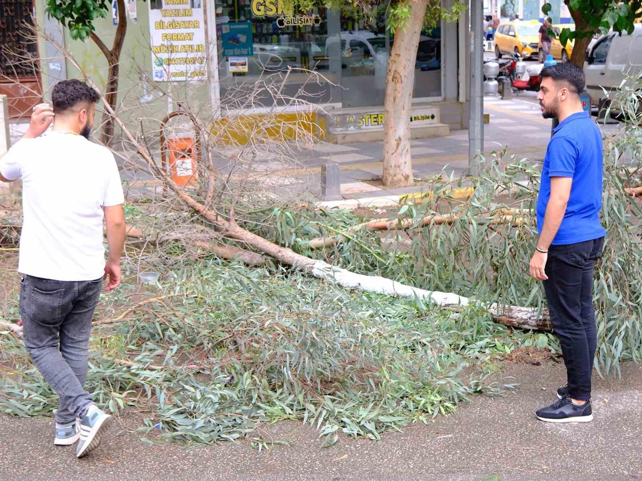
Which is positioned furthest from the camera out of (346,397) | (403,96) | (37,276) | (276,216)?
(403,96)

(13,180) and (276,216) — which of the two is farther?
(276,216)

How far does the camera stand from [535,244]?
500cm

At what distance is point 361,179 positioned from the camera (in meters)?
10.9

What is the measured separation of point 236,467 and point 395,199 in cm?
603

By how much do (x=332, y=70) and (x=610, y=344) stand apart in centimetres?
1128

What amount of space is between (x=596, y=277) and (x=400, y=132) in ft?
18.7

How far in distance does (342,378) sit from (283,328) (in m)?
0.43

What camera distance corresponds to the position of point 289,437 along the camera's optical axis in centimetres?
387

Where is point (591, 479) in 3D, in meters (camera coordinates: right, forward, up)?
(1.26, 3.50, -1.11)

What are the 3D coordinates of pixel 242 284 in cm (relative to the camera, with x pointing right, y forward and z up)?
(-53, 504, -29)

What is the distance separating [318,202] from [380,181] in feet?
12.5

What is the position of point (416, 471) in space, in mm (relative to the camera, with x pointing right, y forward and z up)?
(455, 3578, -1096)

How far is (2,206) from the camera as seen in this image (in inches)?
277

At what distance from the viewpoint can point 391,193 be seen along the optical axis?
32.7 ft

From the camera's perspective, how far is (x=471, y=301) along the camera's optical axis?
520 centimetres

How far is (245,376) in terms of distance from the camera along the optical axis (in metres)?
4.18

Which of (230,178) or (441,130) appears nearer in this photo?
(230,178)

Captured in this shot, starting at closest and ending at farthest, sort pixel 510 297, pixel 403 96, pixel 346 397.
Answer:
pixel 346 397 < pixel 510 297 < pixel 403 96

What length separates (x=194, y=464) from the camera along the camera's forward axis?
3.61 m

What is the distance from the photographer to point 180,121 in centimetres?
658

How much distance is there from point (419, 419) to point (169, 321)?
173 centimetres

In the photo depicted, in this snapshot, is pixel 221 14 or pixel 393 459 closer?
pixel 393 459
